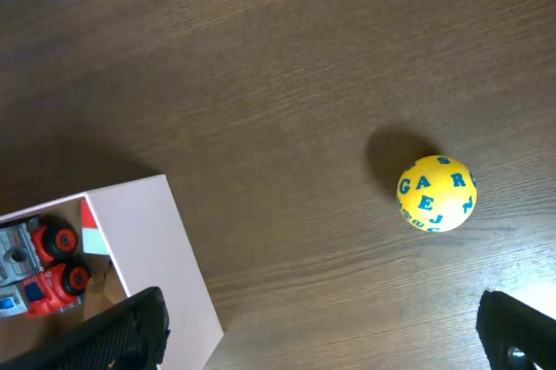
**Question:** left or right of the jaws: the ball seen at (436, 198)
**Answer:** right

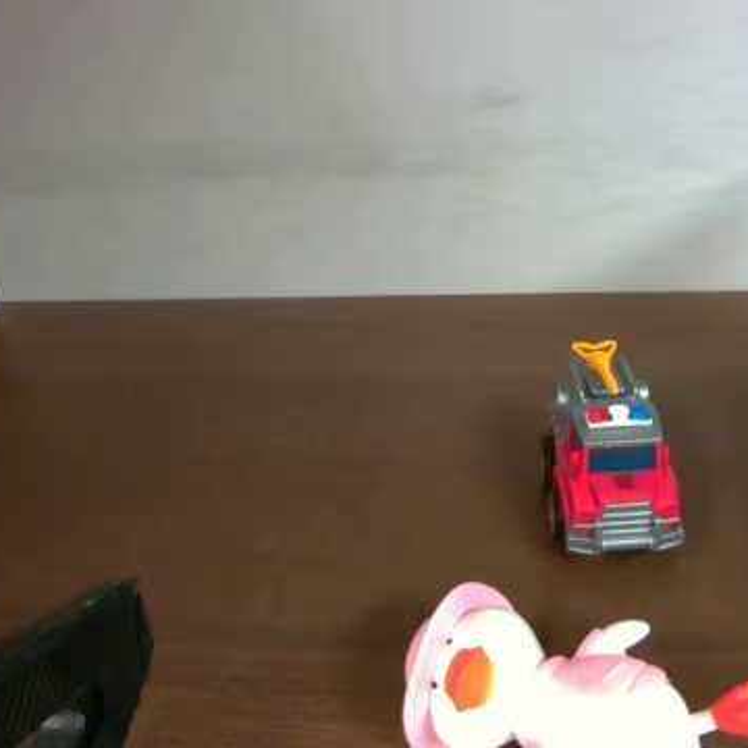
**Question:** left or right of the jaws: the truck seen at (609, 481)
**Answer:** right

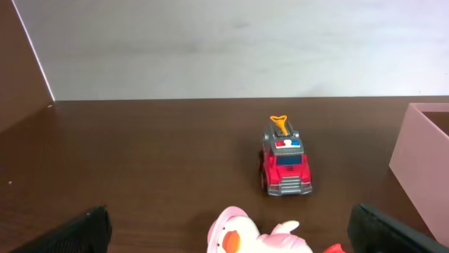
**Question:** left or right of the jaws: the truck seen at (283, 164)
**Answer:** right

